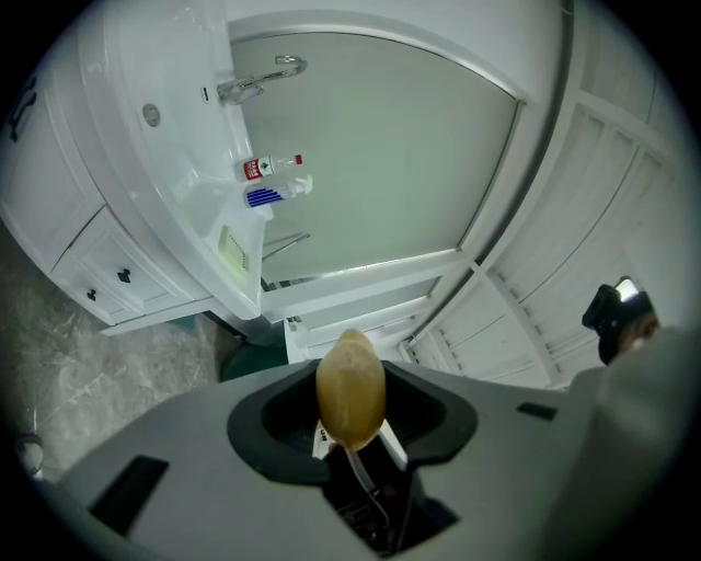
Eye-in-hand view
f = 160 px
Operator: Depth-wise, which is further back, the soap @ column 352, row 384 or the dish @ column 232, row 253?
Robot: dish
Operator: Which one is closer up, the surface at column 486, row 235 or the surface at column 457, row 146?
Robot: surface at column 457, row 146
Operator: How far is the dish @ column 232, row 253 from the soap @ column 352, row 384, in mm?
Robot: 413
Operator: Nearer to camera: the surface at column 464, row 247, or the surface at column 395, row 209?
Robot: surface at column 395, row 209
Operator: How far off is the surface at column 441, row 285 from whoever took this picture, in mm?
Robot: 2021
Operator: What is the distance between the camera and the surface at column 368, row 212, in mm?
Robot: 1034
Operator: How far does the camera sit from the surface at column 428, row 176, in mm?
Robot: 907
